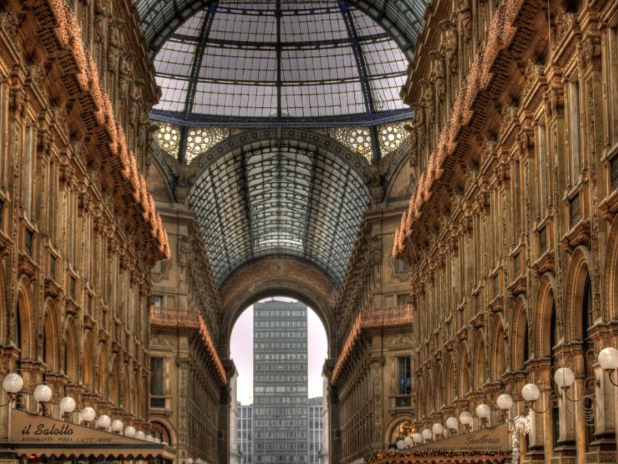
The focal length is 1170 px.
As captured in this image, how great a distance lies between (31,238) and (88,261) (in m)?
11.0

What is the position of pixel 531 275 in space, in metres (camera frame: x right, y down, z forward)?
(6.22, 1.21, 32.67)

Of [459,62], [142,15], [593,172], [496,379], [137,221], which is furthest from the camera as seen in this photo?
[142,15]

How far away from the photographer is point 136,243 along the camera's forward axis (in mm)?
59692

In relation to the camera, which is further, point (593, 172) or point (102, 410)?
point (102, 410)

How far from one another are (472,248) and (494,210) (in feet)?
17.0

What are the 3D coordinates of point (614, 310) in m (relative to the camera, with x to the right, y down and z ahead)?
(6.41, 1.65, 24.53)

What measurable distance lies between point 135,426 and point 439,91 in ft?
72.4

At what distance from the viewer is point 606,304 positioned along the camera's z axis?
24.8 metres

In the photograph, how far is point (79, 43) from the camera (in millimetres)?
36047

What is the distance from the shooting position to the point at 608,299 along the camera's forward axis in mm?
24762

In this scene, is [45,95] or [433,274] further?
[433,274]

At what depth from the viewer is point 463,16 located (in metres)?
45.4

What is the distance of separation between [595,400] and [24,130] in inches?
665

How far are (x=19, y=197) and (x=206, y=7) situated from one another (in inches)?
2005

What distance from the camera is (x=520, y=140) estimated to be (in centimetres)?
3479

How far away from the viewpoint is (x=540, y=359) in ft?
104

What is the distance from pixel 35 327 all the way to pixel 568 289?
49.5 feet

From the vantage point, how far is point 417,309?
63166 millimetres

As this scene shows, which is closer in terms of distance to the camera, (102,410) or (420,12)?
(102,410)

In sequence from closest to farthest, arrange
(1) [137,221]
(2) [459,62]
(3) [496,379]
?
(3) [496,379] → (2) [459,62] → (1) [137,221]

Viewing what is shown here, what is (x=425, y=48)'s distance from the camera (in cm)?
5601

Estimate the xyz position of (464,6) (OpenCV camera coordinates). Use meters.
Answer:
(6.02, -8.73, 45.32)
